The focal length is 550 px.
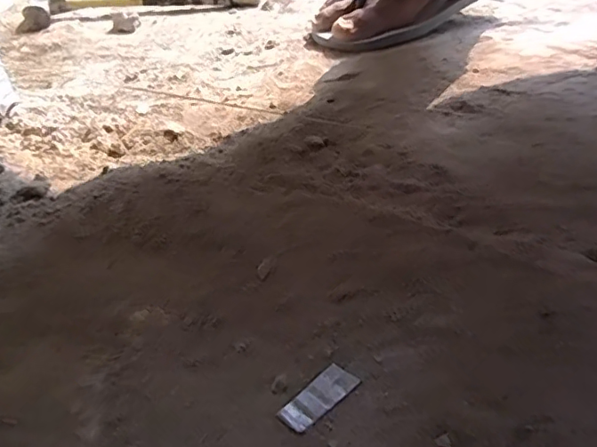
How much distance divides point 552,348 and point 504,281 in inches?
1.41

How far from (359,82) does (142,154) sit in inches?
7.91

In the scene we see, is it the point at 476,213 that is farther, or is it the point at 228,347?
the point at 476,213

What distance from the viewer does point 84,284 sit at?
0.23 metres

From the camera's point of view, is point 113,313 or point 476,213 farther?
point 476,213

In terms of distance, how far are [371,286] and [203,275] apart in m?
0.07

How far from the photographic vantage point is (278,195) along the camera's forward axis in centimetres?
27.9

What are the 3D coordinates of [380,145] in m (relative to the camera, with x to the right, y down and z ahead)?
(0.055, -0.052, 0.368)

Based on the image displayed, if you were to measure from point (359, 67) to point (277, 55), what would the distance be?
0.08m

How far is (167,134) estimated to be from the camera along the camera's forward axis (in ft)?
1.21

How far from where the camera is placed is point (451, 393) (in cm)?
17.9

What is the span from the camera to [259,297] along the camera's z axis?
0.714 ft

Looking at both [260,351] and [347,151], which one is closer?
[260,351]

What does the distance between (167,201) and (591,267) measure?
19.6cm

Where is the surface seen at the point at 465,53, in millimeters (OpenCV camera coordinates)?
(155, -158, 512)

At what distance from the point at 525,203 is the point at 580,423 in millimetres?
166

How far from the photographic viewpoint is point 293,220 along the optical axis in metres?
0.26

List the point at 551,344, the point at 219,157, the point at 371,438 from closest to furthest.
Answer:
1. the point at 371,438
2. the point at 551,344
3. the point at 219,157

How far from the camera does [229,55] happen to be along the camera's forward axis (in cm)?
52.6

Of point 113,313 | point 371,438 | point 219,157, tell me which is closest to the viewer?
point 371,438

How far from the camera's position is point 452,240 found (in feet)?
0.80

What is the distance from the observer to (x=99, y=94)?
1.462 feet

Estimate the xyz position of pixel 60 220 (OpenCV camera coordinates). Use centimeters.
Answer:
(-11.5, -0.1, 26.6)
